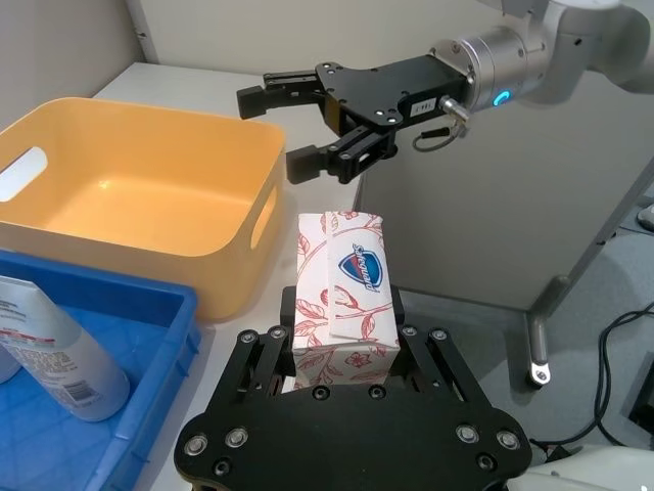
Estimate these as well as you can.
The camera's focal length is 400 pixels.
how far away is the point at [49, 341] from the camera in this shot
around 9.8 in
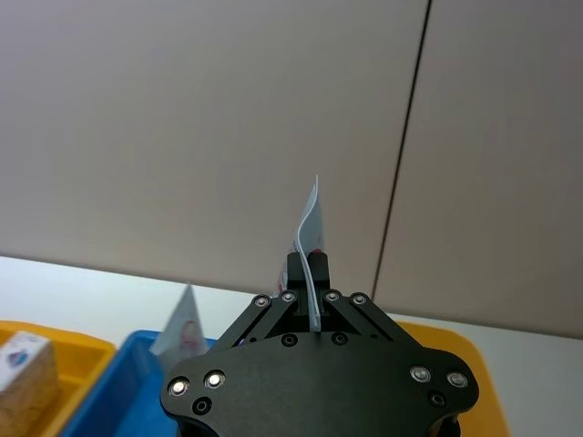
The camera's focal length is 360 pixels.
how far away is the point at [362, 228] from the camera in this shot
around 18.9 in
